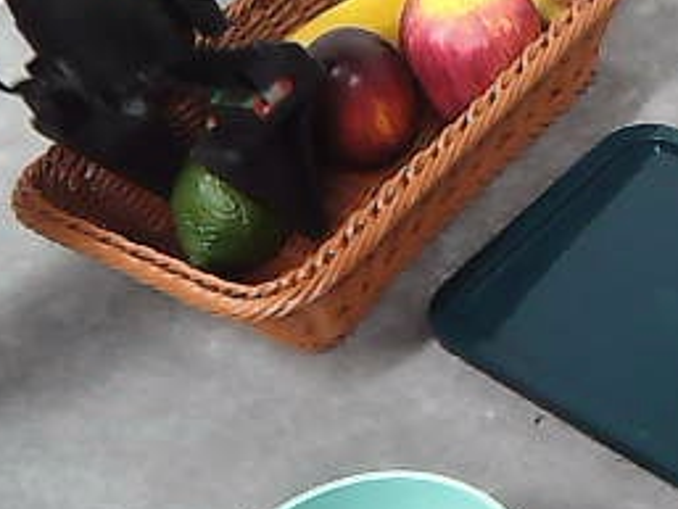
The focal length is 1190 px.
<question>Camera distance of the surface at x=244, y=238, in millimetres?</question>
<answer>About 549 mm.</answer>
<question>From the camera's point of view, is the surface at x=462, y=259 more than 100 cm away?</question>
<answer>No</answer>
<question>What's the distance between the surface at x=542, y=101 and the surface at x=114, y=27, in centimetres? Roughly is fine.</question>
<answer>About 20 cm, straight-line.</answer>
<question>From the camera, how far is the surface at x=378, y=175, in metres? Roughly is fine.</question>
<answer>0.60 m.</answer>
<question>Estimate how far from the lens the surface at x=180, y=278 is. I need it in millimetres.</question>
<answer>516 mm from the camera.</answer>
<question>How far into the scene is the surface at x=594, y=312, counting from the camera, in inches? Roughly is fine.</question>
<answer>Roughly 20 in.</answer>
